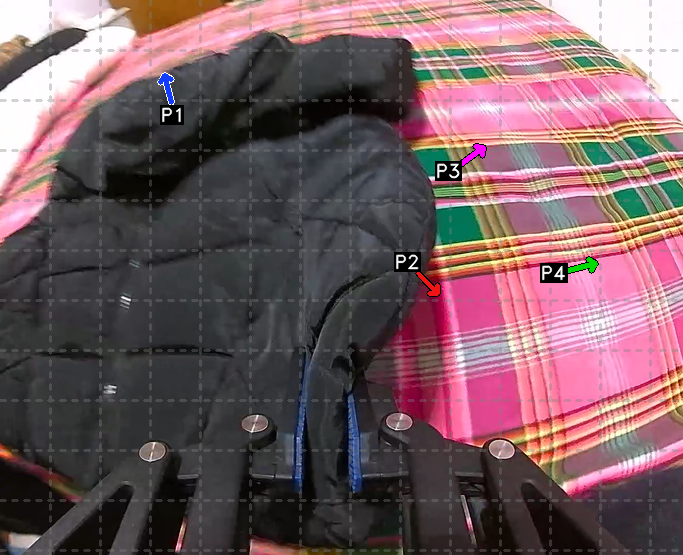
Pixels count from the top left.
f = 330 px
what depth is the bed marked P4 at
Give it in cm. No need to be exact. 21 cm.
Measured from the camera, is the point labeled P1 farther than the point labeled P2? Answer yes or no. yes
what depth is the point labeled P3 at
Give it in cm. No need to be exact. It's about 29 cm away.
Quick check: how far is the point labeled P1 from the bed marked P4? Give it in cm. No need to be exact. About 48 cm, straight-line.
